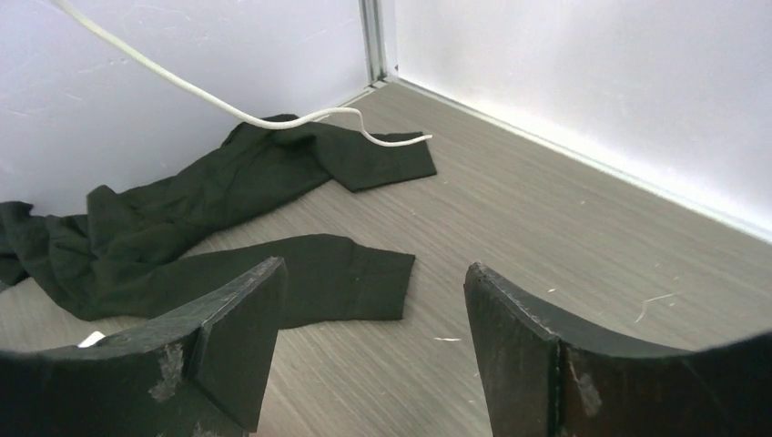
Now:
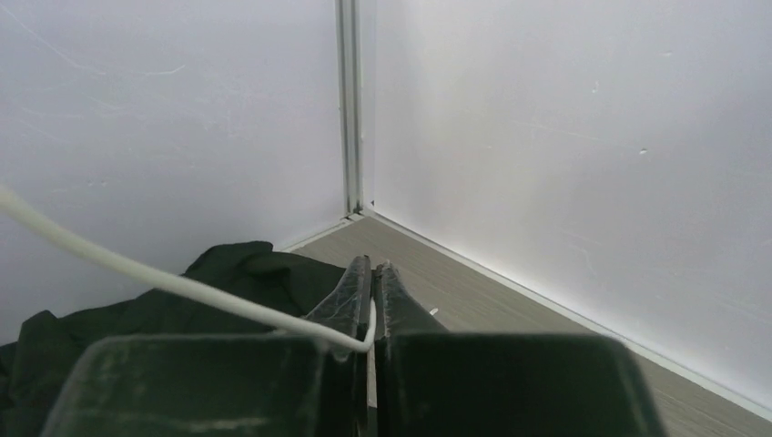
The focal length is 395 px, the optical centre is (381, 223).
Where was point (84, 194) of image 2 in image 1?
[108, 74]
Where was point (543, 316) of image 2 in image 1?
[571, 168]
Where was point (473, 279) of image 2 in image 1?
[500, 136]
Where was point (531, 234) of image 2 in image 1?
[563, 83]
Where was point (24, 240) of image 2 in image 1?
[67, 123]
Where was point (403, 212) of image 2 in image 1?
[429, 74]
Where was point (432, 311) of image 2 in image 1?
[457, 169]
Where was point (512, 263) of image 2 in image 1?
[541, 118]
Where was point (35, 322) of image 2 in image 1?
[98, 195]
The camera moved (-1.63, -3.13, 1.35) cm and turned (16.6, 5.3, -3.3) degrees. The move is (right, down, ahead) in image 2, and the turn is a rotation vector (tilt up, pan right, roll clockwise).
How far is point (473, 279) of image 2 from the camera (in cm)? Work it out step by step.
In image 1: (500, 136)
Lens distortion: small
With the camera's turn undone = (500, 136) rotated by (-16.6, -5.3, 3.3) degrees = (460, 258)
Disparity in y = 258 - 279 = -21 px
Pixels from centre = 258 - 223 = 35 px
Depth = (focal length * move down - pixels from centre * move ahead) / disparity = (395 * (-3.13) - 35 * 1.35) / (-21) = (-1236.35 - 47.25) / (-21) = -1283.6 / (-21) = 61.1 cm
